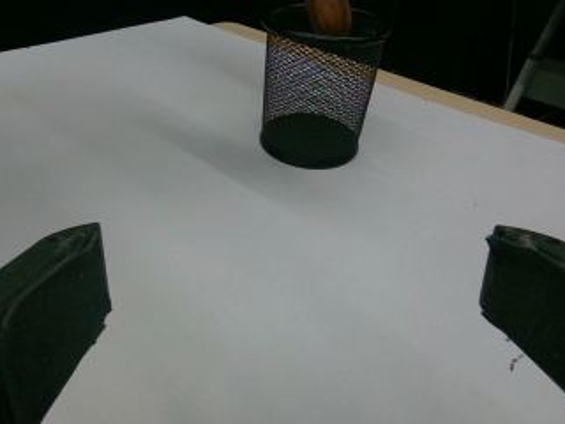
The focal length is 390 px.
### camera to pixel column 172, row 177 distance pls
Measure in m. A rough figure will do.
approx. 0.28 metres

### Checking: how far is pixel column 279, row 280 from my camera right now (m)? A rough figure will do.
approx. 0.21 metres

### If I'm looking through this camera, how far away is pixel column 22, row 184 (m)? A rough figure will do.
approx. 0.25 metres

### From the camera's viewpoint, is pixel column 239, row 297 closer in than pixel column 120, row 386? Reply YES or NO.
NO

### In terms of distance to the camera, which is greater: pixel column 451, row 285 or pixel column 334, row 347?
pixel column 451, row 285

